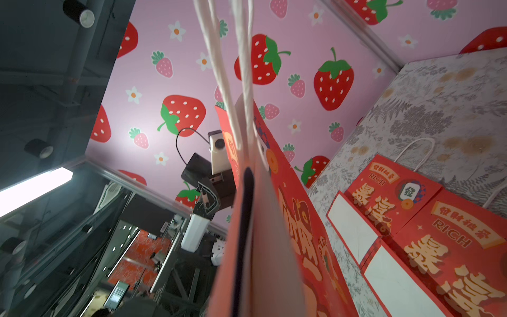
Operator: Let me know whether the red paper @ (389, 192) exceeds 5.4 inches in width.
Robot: Yep
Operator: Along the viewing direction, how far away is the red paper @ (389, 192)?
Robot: 49.1 centimeters
